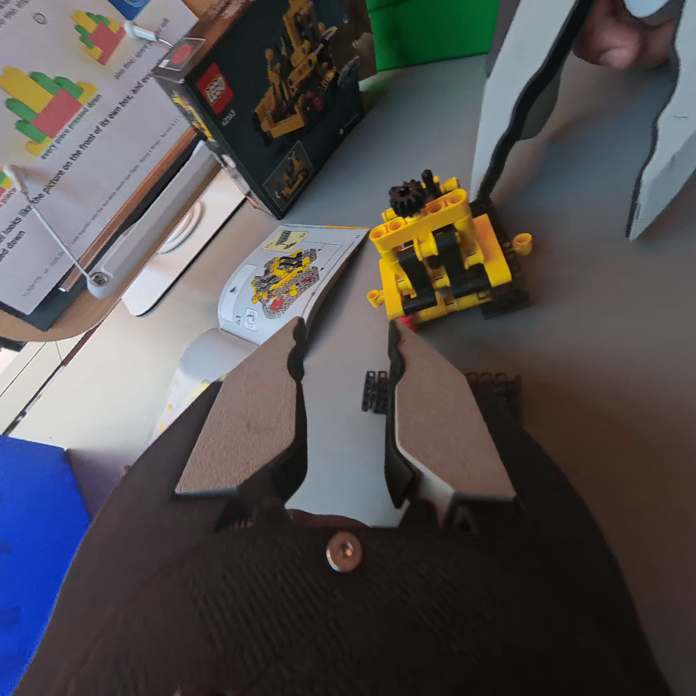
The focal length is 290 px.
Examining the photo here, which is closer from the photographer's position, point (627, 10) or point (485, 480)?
point (485, 480)

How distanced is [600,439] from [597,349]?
4.0 centimetres

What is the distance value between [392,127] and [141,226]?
237 mm

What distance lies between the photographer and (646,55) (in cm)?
15.2

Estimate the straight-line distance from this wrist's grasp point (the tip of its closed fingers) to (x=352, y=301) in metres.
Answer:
0.057

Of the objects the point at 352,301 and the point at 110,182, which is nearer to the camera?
the point at 352,301

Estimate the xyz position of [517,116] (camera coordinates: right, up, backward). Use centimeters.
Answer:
(8.6, 11.8, -14.9)

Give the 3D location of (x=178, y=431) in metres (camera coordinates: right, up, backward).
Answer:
(-0.044, -0.022, -0.076)

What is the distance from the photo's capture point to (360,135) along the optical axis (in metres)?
0.289

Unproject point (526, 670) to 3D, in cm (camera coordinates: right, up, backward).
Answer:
(2.4, -4.3, -3.8)

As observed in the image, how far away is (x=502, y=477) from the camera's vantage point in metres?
0.066

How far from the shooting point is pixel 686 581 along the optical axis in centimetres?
9.4

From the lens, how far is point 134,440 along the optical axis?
9.72 inches

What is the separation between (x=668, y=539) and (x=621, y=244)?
0.128 meters

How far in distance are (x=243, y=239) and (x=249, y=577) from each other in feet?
1.028

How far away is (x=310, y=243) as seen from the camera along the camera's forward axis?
24.4cm

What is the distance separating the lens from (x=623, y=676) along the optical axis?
3.9 cm

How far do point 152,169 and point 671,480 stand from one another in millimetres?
377

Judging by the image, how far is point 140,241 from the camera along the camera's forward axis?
0.239 m

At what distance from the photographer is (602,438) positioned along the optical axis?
0.118 metres

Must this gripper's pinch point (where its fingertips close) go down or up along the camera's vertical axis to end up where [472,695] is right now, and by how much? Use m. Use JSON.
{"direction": "down", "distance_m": 0.059}

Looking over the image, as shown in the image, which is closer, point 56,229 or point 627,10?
point 627,10

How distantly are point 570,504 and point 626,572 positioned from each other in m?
0.078

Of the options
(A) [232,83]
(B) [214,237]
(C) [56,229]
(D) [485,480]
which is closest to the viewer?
(D) [485,480]

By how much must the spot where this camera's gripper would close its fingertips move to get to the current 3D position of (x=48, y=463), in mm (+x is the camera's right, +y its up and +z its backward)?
(-260, -115, -101)

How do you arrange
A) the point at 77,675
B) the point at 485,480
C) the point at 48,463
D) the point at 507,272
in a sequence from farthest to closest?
1. the point at 48,463
2. the point at 507,272
3. the point at 485,480
4. the point at 77,675

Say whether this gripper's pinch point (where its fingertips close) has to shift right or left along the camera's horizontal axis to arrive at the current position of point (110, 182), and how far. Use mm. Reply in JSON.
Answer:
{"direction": "left", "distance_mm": 195}
